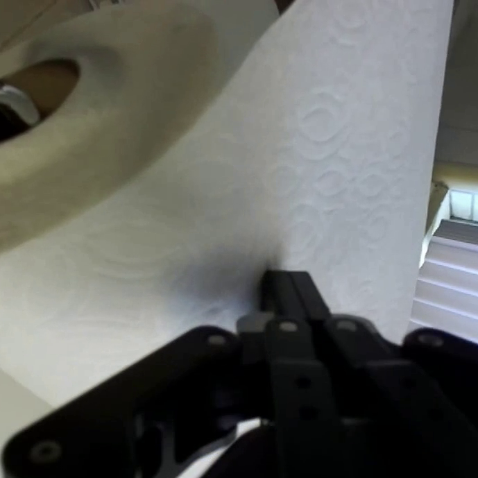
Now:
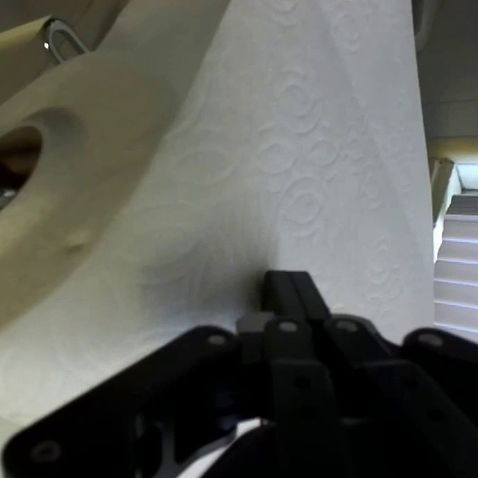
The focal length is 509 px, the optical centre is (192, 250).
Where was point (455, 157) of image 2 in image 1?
[451, 182]
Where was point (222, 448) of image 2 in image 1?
on the gripper
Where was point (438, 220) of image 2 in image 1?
[425, 241]
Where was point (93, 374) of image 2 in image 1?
[64, 306]
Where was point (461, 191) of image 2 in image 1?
[449, 217]
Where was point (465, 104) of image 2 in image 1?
[470, 133]
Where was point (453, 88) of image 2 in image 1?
[461, 115]
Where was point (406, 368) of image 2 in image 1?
on the gripper
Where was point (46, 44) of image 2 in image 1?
out of view
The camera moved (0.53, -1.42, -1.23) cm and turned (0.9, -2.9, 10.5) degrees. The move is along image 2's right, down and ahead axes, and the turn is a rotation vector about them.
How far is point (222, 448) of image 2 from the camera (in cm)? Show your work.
In image 1: it moves with the camera, so can't triangulate
Depth ≈ 12.0 cm
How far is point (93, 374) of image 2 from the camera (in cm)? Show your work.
In image 1: (64, 306)
Lens distortion: small
With the camera's turn undone = (64, 306) rotated by (-0.9, 2.9, -10.5) degrees = (104, 333)
Parallax in y = 333 − 374 = -41 px
Pixels from centre = 333 − 250 = 83 px
Depth = (focal length × move down − pixels from centre × move ahead) ÷ parallax = (509 × (-1.42) − 83 × (-1.23)) ÷ (-41) = (-722.78 − (-102.09)) ÷ (-41) = -620.69 ÷ (-41) = 15.1 cm
